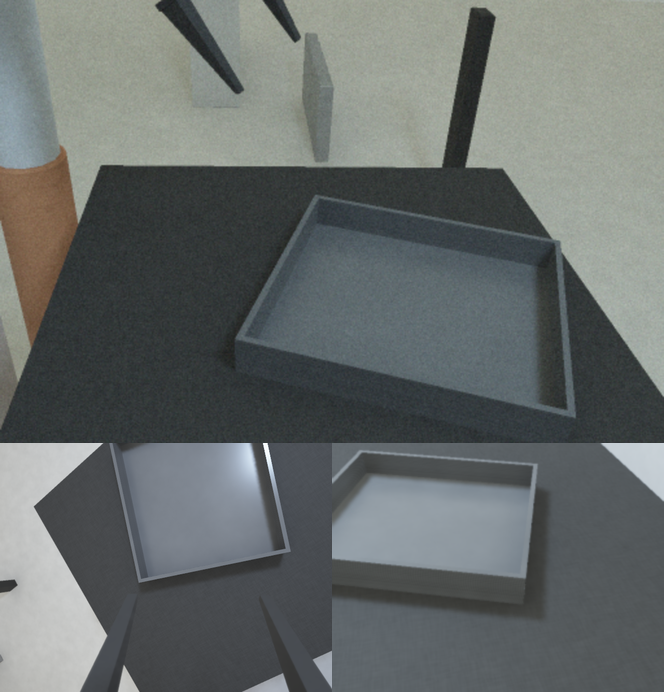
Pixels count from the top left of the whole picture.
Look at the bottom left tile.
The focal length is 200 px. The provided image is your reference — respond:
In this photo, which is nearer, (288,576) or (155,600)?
(288,576)

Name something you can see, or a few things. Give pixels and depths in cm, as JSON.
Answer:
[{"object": "tray", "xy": [198, 505], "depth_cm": 35.2}]

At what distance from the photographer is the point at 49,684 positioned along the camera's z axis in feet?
4.700

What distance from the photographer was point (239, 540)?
0.334 metres

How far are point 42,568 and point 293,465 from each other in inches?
59.45

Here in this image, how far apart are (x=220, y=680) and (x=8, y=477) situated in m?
1.806

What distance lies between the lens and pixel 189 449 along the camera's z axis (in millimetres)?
352

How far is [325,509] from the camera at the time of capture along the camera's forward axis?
11.66 inches

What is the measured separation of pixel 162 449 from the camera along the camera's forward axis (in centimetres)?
36.7

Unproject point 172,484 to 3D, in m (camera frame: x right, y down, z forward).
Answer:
(0.012, -0.150, 0.364)

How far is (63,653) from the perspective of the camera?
1388 mm

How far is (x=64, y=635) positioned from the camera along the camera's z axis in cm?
137.8

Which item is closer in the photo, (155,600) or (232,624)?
(232,624)

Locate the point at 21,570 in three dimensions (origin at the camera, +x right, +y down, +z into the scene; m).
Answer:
(-0.992, 0.023, 1.463)

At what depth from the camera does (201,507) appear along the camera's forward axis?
1.149 ft

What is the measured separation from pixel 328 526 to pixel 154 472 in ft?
0.997

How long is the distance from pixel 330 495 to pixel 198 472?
0.212 metres
